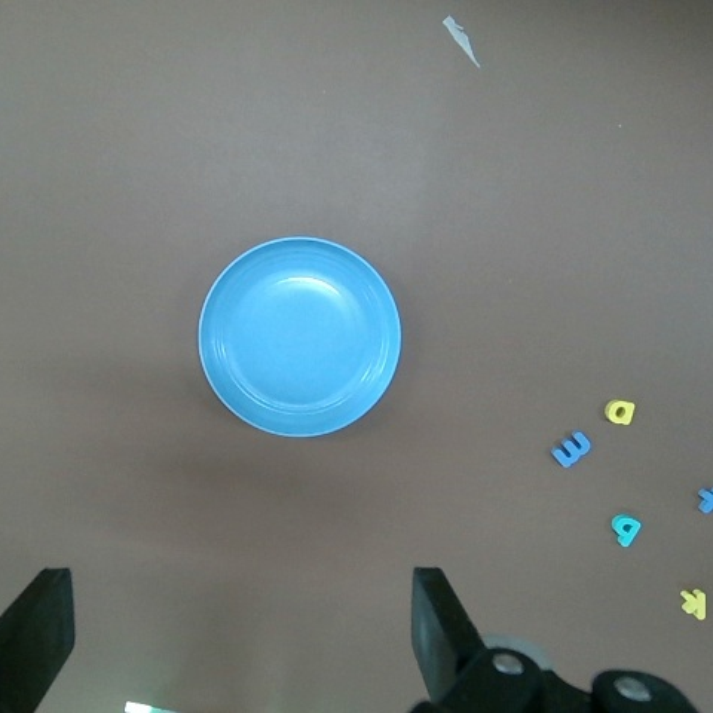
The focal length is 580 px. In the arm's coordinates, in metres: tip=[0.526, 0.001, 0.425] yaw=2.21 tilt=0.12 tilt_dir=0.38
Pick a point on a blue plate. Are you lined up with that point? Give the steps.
Blue plate: pixel (300, 327)
Spot straight below the gripper: (283, 338)
Gap right in the picture ≈ 0.017 m
Gap up in the picture ≈ 0.011 m
Picture right, in the arm's axes = (cos(yaw), sin(yaw)) = (cos(2.21), sin(2.21)) = (-0.597, 0.803)
Picture up, in the arm's axes = (-sin(yaw), cos(yaw)) = (-0.803, -0.597)
Move = gap right × picture right + gap up × picture up = 0.017 × (-0.597, 0.803) + 0.011 × (-0.803, -0.597) = (-0.019, 0.007) m
Goal = tip + move = (0.526, 0.001) + (-0.019, 0.007) = (0.507, 0.008) m
Length of the move = √((-0.019)² + 0.007²) = 0.02025 m
Lined up (within 0.02 m)? 0.02025 ≥ 0.02, so no
